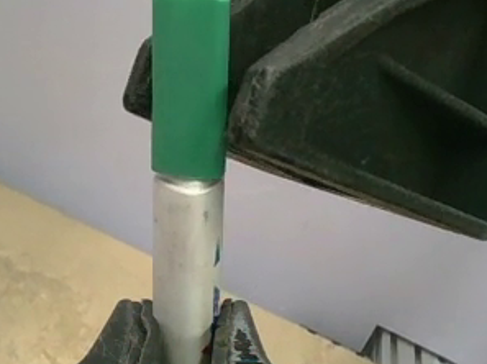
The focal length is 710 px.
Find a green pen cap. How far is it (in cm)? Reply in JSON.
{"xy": [192, 81], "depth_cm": 11.4}
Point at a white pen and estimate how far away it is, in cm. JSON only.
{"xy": [189, 273], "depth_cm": 12.4}
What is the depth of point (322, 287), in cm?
78.9
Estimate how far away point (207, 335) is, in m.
0.126
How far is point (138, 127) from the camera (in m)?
0.749
